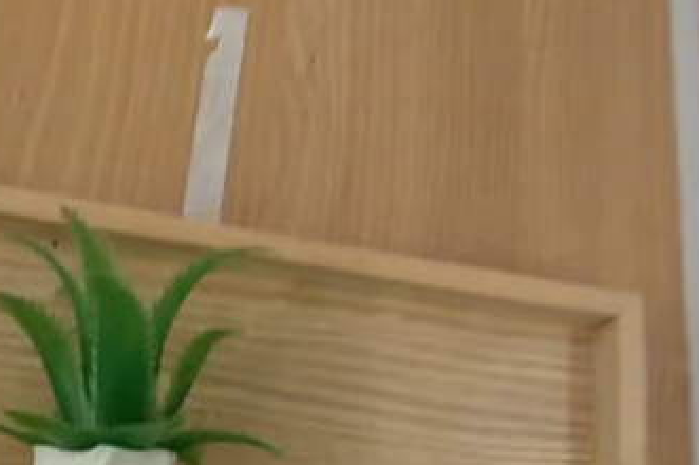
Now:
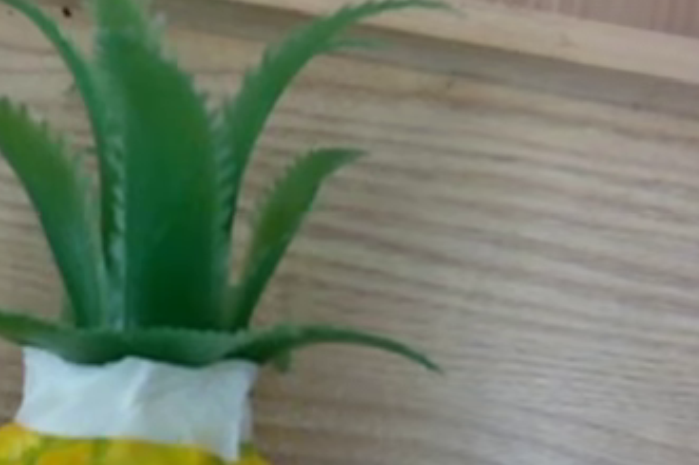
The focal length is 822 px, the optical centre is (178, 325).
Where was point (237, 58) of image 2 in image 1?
[161, 273]
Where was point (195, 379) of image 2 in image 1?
[138, 458]
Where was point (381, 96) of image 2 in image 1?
[255, 295]
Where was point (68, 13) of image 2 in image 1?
[55, 245]
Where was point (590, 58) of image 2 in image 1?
[376, 272]
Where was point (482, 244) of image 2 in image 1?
[323, 387]
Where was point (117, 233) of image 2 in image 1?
[92, 375]
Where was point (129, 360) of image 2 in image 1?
[100, 447]
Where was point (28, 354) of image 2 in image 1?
[36, 449]
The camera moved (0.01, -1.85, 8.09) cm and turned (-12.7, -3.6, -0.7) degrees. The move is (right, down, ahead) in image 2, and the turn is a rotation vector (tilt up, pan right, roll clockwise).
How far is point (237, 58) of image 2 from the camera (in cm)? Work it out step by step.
In image 1: (161, 273)
Lens distortion: small
With the camera's turn undone = (161, 273) rotated by (12.7, 3.6, 0.7) degrees = (215, 84)
Shift in y = 84 − 58 = 26 px
Pixels from centre = 84 − 325 = -241 px
Depth = (focal length × move down − pixels from centre × move ahead) ÷ shift = (822 × (-1.85) − (-241) × 8.09) ÷ 26 = (-1520.7 − (-1949.69)) ÷ 26 = 428.99 ÷ 26 = 16.5 cm
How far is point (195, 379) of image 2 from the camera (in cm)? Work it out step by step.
In image 1: (138, 458)
Lens distortion: small
With the camera's turn undone = (138, 458) rotated by (12.7, 3.6, 0.7) degrees = (190, 274)
Shift in y = 274 − 379 = -105 px
Pixels from centre = 274 − 325 = -51 px
Depth = (focal length × move down − pixels from centre × move ahead) ÷ shift = (822 × (-1.85) − (-51) × 8.09) ÷ (-105) = (-1520.7 − (-412.59)) ÷ (-105) = -1108.11 ÷ (-105) = 10.6 cm
